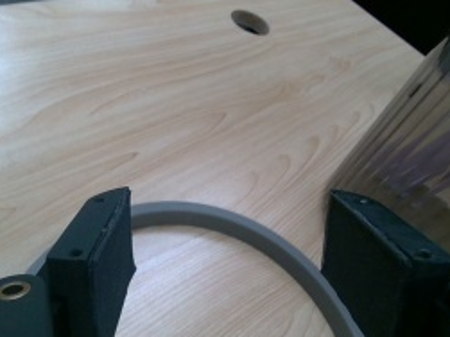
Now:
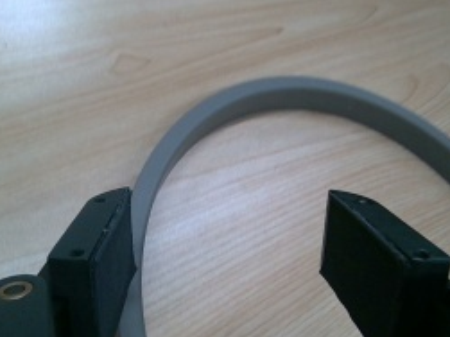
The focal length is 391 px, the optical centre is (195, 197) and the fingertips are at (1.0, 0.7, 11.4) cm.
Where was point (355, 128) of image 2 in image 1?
[198, 233]
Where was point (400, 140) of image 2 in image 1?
[239, 237]
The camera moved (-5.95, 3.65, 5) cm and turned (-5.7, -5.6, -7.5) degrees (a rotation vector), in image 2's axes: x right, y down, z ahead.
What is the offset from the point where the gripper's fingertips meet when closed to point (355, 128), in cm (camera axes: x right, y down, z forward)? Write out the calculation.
In image 1: (198, 233)
Lens distortion: small
Corrected for the turn = (198, 233) rotated by (5.7, 5.6, 7.5) degrees = (234, 197)
Shift in x = 234 - 355 = -121 px
Pixels from centre = 234 - 195 = 39 px
Depth = (focal length · move right - pixels from centre · move ahead) / shift = (391 · (-5.95) - 39 · 5) / (-121) = (-2326.45 - 195) / (-121) = -2521.45 / (-121) = 20.8 cm
Right of the camera = (x - centre x) · depth / focal length = (355 - 195) · 20.8 / 391 = 8.5 cm
Down from the camera = (y - centre y) · depth / focal length = (128 - 197) · 20.8 / 391 = -3.7 cm
From the fingertips = (right, down, depth) - fingertips = (8.5, -3.7, 20.8) - (1.0, 0.7, 11.4) = (7.5, -4.4, 9.4) cm
Would the fingertips close on that exact spot? no
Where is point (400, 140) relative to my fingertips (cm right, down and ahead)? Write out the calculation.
In image 1: (239, 237)
Lens distortion: small
Corrected for the turn = (239, 237) rotated by (5.7, 5.6, 7.5) degrees = (275, 206)
Shift in x = 275 - 400 = -125 px
Pixels from centre = 275 - 195 = 80 px
Depth = (focal length · move right - pixels from centre · move ahead) / shift = (391 · (-5.95) - 80 · 5) / (-125) = (-2326.45 - 400) / (-125) = -2726.45 / (-125) = 21.8 cm
Right of the camera ≈ 11.6 cm
Down from the camera ≈ -3.2 cm
From the fingertips = (right, down, depth) - fingertips = (11.6, -3.2, 21.8) - (1.0, 0.7, 11.4) = (10.6, -3.9, 10.4) cm
Would the fingertips close on that exact spot? no
